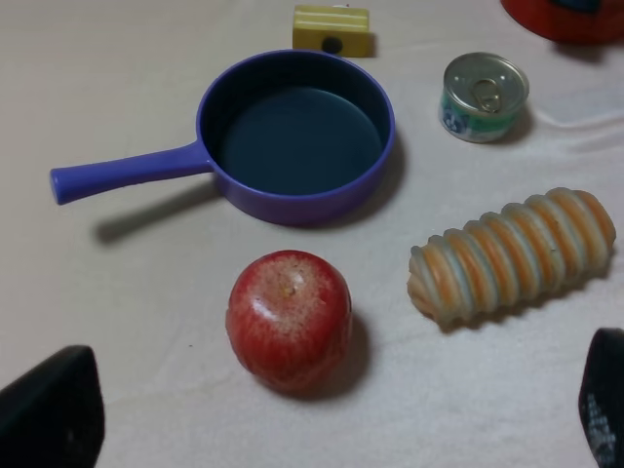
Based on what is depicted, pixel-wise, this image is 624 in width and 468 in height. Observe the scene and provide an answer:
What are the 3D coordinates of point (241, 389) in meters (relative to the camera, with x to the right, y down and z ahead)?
(-0.043, 0.097, 0.365)

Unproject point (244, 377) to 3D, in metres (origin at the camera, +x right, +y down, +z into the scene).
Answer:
(-0.042, 0.091, 0.369)

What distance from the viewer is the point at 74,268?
1.336 feet

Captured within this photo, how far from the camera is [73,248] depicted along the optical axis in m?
0.416

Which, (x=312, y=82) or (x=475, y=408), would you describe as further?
(x=312, y=82)

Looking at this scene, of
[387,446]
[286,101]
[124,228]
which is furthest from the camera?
[286,101]

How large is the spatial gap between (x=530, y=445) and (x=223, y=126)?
0.312 m

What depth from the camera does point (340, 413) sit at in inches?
14.14

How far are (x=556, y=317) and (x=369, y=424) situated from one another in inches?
5.76

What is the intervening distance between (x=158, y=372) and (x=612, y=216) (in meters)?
0.340

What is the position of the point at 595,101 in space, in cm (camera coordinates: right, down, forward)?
(23.9, -10.8, 50.3)

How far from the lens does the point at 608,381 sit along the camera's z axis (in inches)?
3.97

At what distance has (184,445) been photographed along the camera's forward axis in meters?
0.347

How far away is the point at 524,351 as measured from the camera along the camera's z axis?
0.383 meters

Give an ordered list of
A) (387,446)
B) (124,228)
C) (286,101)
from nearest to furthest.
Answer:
(387,446)
(124,228)
(286,101)

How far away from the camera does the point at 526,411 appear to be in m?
0.363

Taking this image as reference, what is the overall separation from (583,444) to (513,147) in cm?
22.7

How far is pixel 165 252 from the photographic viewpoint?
41.6cm

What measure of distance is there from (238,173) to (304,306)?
6.46 inches

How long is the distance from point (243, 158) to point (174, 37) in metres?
0.155

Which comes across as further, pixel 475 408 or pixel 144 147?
pixel 144 147

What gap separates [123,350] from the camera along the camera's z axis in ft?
1.236

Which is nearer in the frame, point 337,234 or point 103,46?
point 337,234
